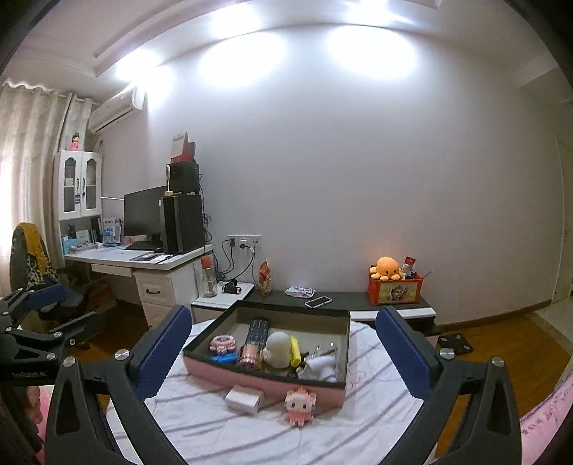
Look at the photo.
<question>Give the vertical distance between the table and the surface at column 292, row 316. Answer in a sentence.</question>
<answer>It's 2.6 centimeters up.</answer>
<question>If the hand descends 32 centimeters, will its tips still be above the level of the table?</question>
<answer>No</answer>
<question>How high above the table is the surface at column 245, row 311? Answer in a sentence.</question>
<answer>Its height is 2.5 centimeters.</answer>
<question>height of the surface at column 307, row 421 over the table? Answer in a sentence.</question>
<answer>It's 0.0 centimeters up.</answer>
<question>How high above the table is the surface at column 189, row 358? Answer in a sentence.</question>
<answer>It's 4.1 centimeters up.</answer>
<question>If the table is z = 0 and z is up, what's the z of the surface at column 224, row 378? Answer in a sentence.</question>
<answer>It's 2.1 centimeters up.</answer>
